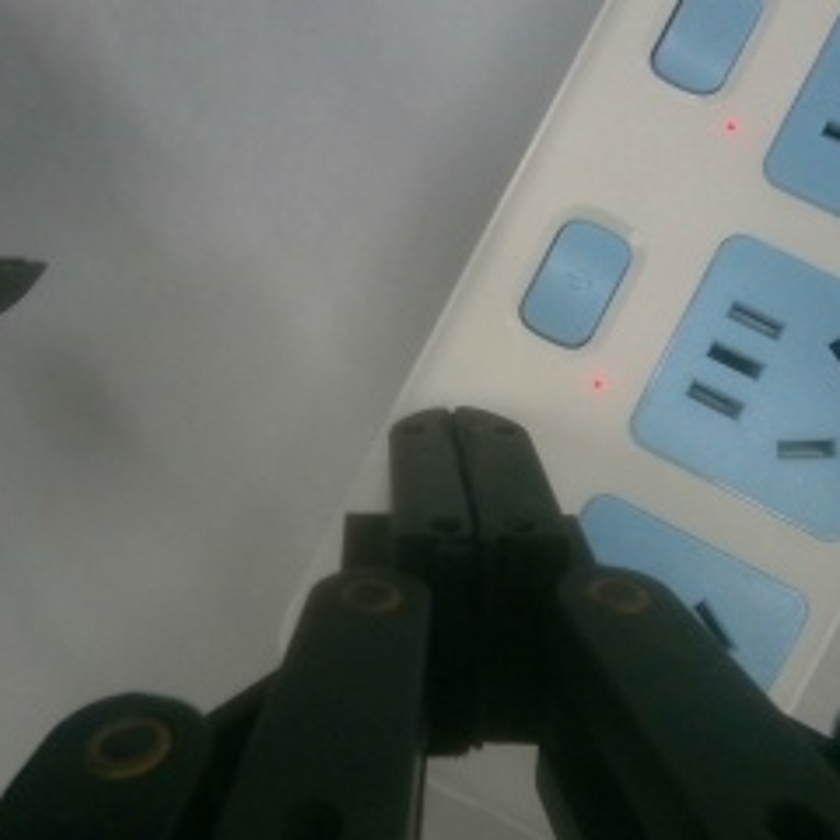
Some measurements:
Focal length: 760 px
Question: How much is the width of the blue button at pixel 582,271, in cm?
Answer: 1 cm

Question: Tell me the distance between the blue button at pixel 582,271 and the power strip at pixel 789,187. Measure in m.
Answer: 0.03 m

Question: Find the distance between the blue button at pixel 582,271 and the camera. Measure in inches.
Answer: 4 in

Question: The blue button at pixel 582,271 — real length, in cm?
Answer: 2 cm

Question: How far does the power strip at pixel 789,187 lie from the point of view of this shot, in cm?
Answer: 11 cm

